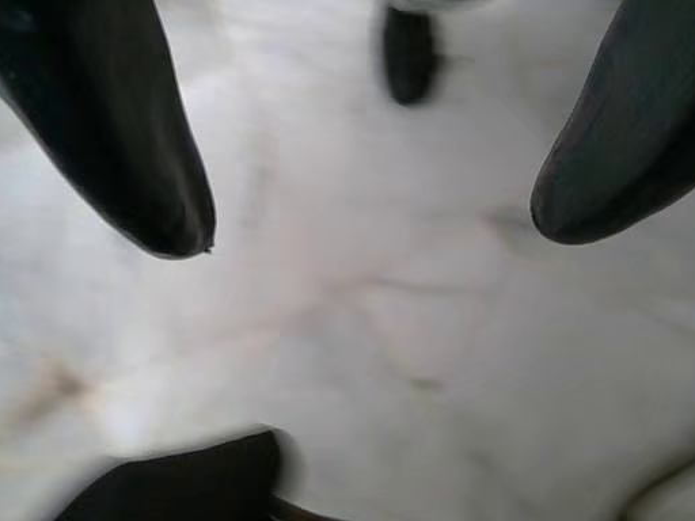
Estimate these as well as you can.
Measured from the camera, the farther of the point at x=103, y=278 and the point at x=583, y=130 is the point at x=103, y=278.
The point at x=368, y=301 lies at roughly 0.659m from the camera.
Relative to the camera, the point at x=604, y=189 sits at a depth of 0.082m.
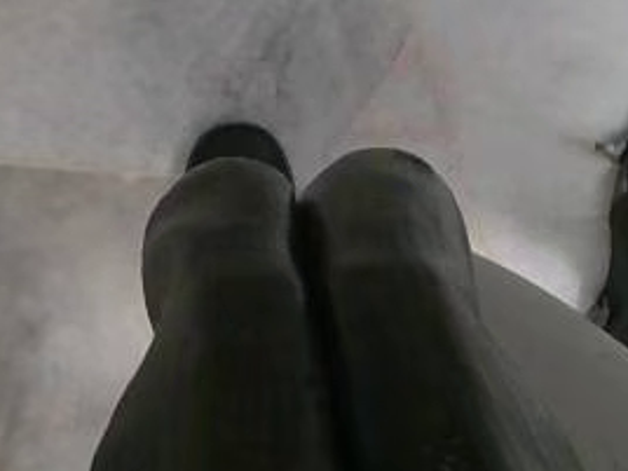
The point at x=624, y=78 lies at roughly 0.612m from the camera.
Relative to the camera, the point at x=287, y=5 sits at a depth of 0.583m.
